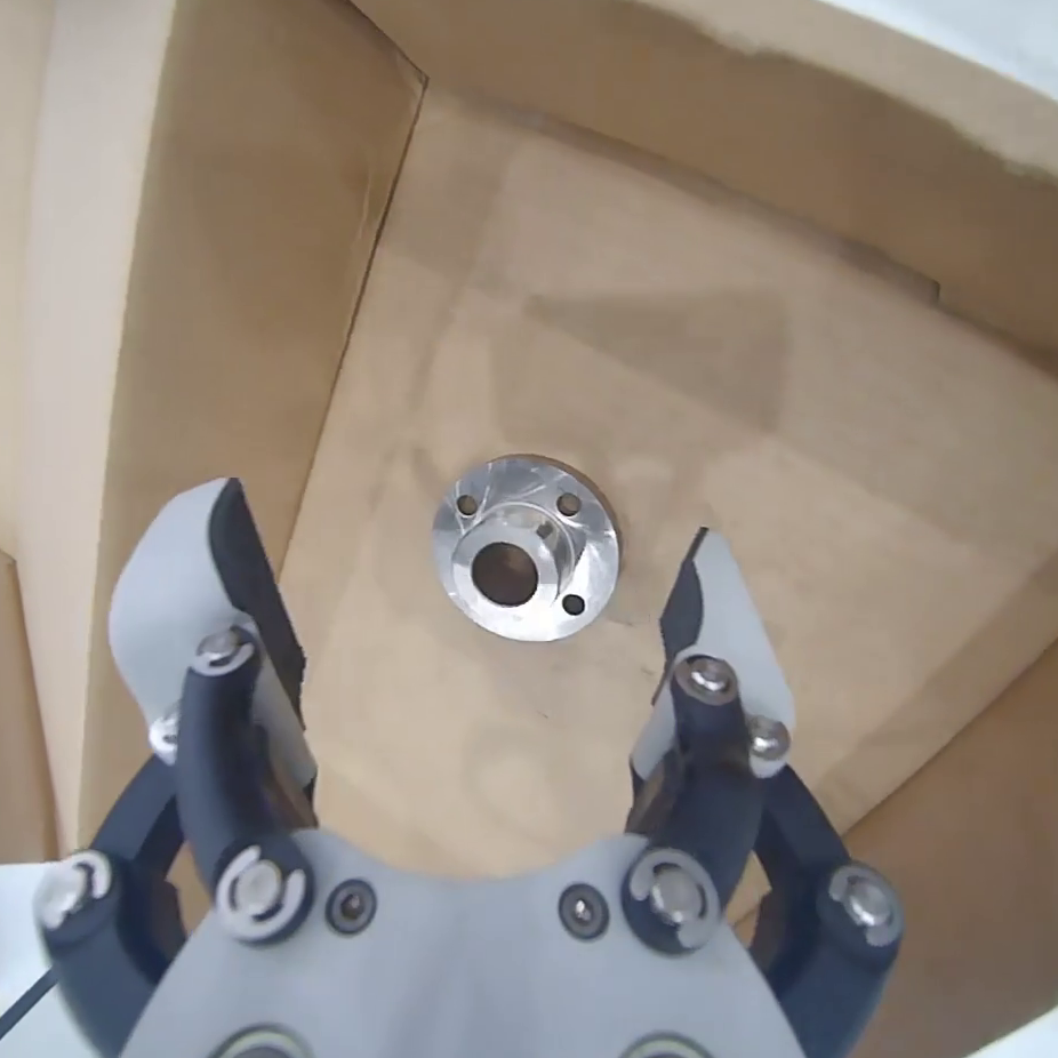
Any idea how wide the round metal flange is?
Options: 3.5 inches | 2.2 inches

2.2 inches

Please report the distance between the lens and the round metal flange.
Options: 2.0 inches | 3.4 inches | 9.7 inches | 5.8 inches

5.8 inches

